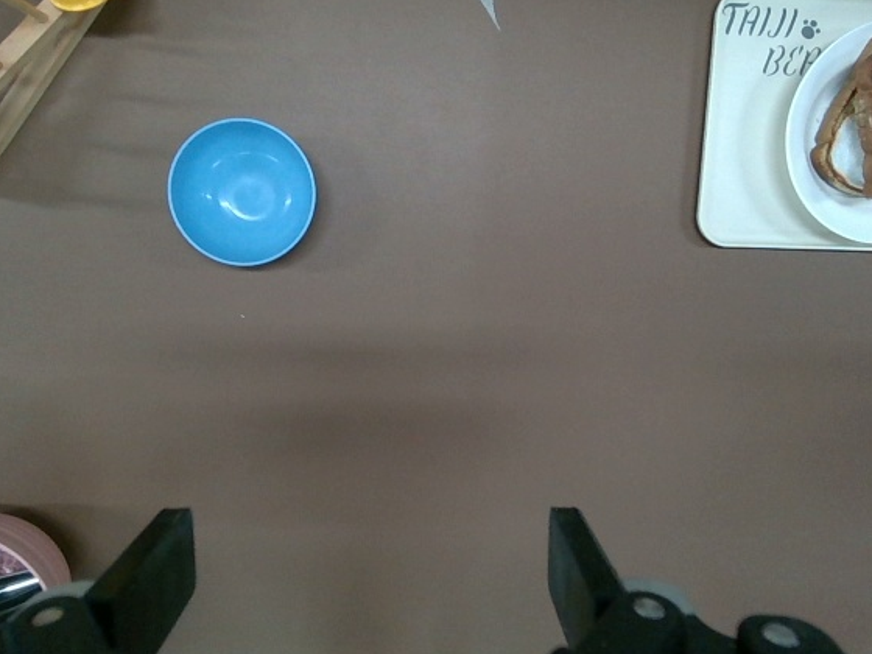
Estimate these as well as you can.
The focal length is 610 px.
- the blue bowl near (242, 186) distance from lens: 59 cm
- the plate near (864, 220) distance from lens: 65 cm
- the blue bowl near (242, 186) width (real): 13 cm
- distance from the blue bowl near (242, 186) to the plate near (864, 220): 66 cm
